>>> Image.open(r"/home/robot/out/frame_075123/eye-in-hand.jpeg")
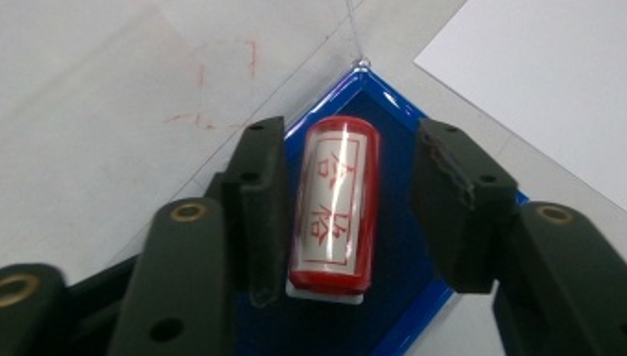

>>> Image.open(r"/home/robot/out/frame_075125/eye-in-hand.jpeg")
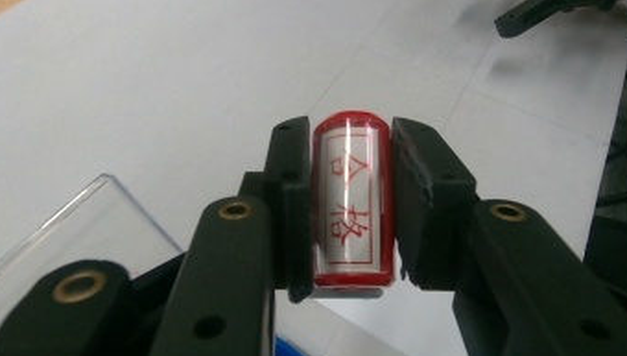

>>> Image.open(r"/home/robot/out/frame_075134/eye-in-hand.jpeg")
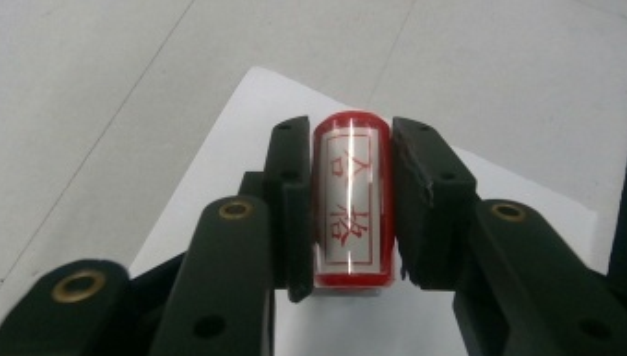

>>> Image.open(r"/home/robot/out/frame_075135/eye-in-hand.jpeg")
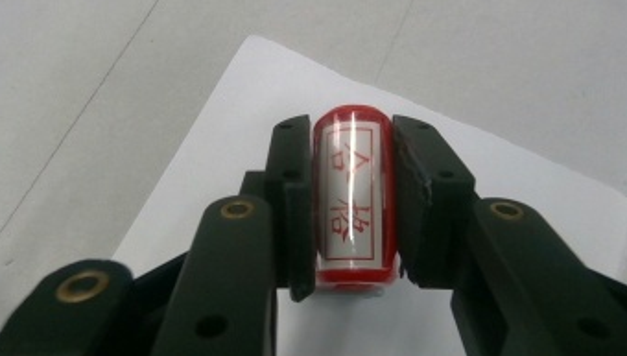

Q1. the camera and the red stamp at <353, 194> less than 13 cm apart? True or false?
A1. True.

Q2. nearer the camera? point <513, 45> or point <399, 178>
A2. point <399, 178>

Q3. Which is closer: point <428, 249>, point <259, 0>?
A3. point <428, 249>

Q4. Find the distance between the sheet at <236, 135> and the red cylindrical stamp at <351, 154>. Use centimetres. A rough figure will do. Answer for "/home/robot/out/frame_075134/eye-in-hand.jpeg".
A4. 7

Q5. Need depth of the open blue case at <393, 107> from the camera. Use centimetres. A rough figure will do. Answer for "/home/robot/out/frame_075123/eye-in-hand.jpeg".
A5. 16

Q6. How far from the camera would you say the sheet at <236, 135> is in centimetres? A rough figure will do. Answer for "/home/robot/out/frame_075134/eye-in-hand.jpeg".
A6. 16

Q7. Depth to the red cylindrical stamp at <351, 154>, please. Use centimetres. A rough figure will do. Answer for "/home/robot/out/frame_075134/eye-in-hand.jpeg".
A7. 11

